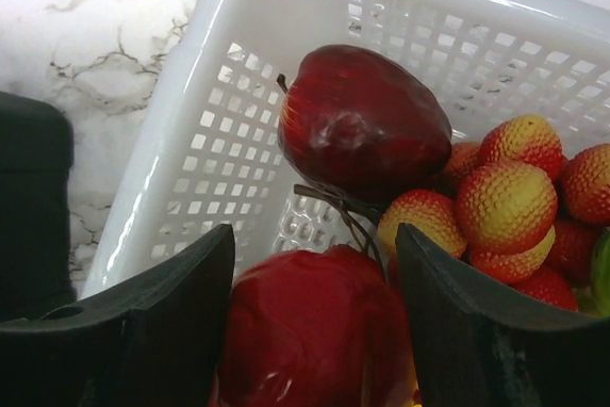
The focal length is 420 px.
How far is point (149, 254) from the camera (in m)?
0.18
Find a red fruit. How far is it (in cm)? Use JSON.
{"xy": [365, 132], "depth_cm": 18.0}
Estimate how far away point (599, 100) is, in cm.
17.3
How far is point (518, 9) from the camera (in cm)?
14.7
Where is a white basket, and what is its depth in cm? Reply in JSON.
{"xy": [503, 48], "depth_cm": 16.6}
